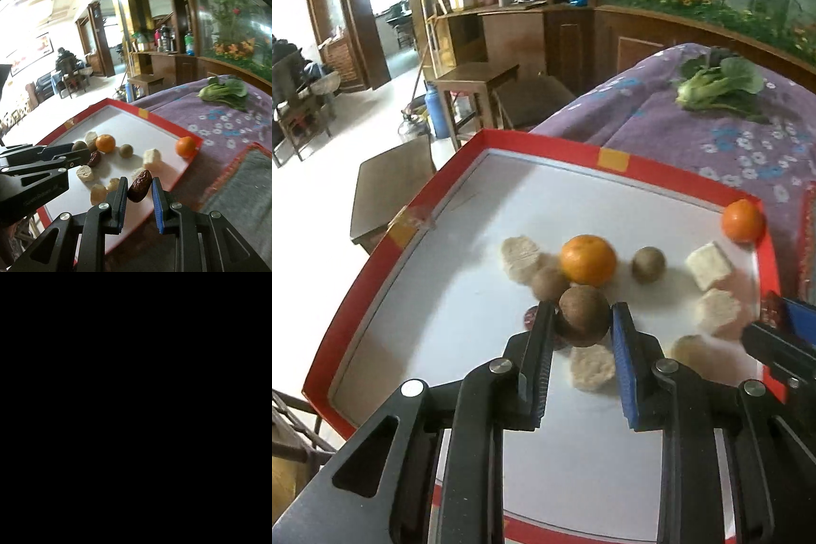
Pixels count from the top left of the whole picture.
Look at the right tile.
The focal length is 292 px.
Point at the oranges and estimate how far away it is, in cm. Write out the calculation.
Position in the image: (589, 259)
Endpoints: (558, 253), (617, 266)
Size in the image = √((617 - 558)² + (266 - 253)²) = 60 px
True size ≈ 3.5 cm
Distance from the camera = focal length × true size / size in the image = 292 × 3.5 / 60 = 17.0 cm
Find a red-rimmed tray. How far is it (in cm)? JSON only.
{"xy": [684, 174], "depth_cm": 22.5}
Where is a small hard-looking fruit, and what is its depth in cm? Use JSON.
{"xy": [583, 316], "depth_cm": 11.2}
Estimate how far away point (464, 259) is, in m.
0.191
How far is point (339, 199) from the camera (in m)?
1.316
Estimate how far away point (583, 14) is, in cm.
110.8
